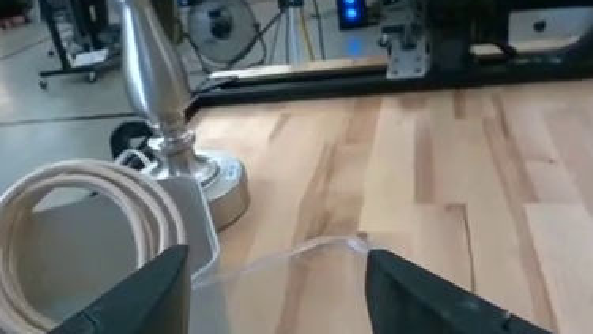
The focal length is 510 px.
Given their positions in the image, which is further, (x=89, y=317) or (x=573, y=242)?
(x=573, y=242)

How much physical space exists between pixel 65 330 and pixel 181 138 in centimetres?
42.2

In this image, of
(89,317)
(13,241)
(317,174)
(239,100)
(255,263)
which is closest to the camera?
(89,317)

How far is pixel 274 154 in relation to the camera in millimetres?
619

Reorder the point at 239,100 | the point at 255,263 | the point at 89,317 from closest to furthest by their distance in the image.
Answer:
the point at 89,317 < the point at 255,263 < the point at 239,100

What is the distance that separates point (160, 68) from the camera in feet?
1.454

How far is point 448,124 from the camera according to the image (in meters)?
0.623

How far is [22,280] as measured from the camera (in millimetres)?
337

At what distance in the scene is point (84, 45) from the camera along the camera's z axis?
13.236 ft

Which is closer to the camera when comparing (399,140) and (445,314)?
(445,314)

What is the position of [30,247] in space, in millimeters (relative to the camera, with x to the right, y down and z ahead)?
(-191, 58, 344)

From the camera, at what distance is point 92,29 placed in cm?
398.0

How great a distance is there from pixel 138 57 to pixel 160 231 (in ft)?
0.570

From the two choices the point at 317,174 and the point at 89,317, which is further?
the point at 317,174

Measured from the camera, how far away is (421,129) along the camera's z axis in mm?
624

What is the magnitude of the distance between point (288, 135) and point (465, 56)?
25.5 cm

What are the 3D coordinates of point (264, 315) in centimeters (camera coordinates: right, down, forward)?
(-2.5, 11.2, 38.3)

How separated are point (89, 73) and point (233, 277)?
401.8 centimetres

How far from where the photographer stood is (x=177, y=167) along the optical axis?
483mm

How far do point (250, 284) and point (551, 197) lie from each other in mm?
267

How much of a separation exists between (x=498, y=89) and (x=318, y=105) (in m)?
0.231

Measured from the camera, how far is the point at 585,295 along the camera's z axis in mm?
365

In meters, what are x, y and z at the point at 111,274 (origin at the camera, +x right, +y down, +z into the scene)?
(-0.144, 0.083, 0.380)
